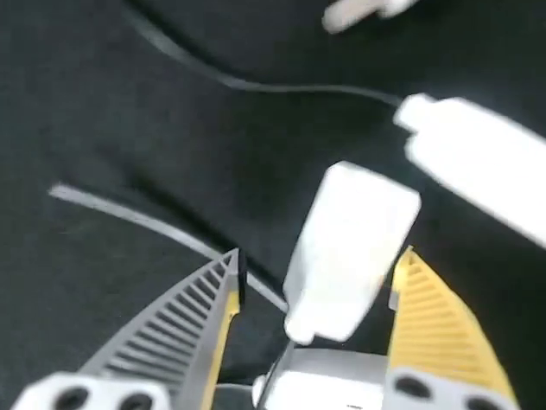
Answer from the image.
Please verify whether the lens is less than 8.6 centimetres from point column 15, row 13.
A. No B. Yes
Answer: A
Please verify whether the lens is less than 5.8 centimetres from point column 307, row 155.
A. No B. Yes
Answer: A
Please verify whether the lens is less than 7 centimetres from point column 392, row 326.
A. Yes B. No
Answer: B
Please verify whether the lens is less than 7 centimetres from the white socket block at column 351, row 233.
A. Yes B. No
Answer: B
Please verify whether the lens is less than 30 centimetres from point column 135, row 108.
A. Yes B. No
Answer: A
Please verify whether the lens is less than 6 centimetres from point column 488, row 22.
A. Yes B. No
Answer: B
